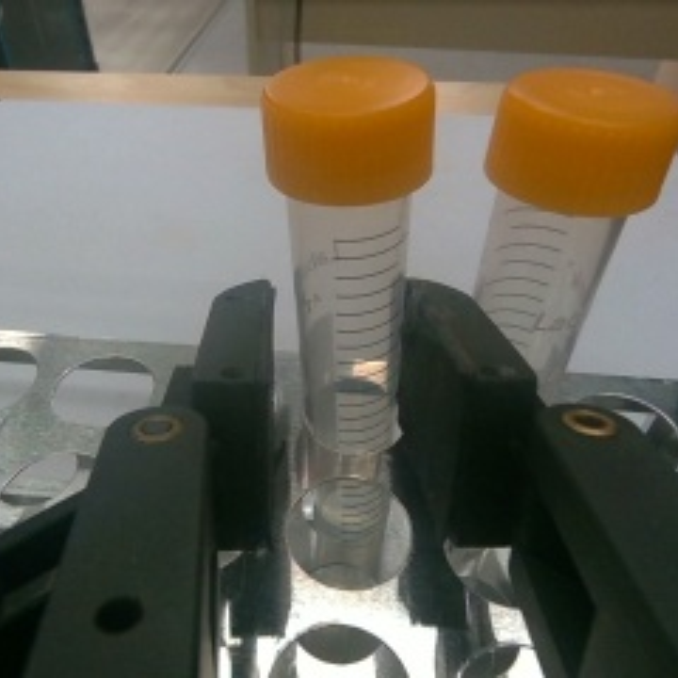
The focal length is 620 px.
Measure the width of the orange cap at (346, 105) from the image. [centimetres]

1.9 centimetres

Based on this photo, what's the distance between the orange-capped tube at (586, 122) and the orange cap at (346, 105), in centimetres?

2.8 centimetres

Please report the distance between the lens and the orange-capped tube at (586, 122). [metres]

0.067 metres

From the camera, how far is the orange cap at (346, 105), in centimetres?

6.2 centimetres

